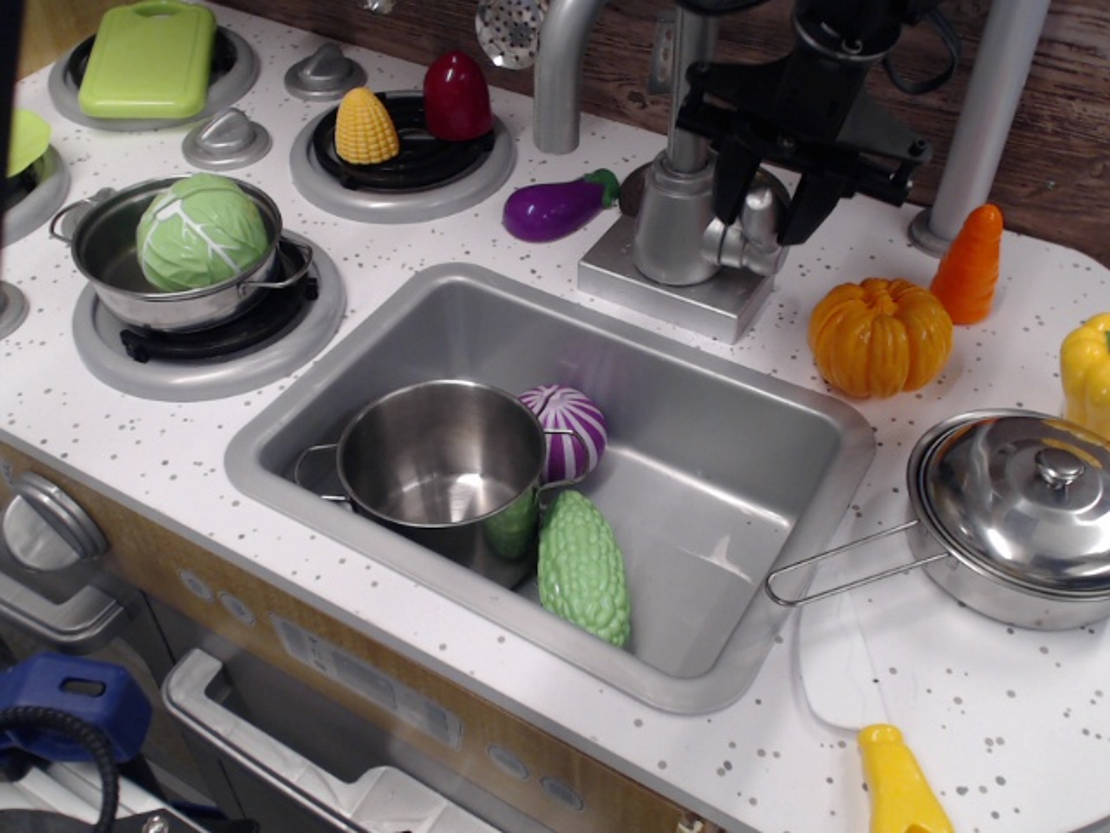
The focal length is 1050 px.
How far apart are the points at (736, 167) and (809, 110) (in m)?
0.044
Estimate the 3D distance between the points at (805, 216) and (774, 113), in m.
0.051
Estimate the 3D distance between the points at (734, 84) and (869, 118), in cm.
5.7
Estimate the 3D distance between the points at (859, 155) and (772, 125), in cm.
3.9
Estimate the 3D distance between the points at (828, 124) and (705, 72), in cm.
5.6
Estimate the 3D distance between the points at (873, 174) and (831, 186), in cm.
1.9
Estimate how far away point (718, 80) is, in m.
0.432
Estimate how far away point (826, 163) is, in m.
0.438
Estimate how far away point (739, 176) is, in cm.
45.2
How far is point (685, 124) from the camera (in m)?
0.454
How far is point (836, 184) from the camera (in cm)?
43.3
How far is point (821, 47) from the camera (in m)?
0.381
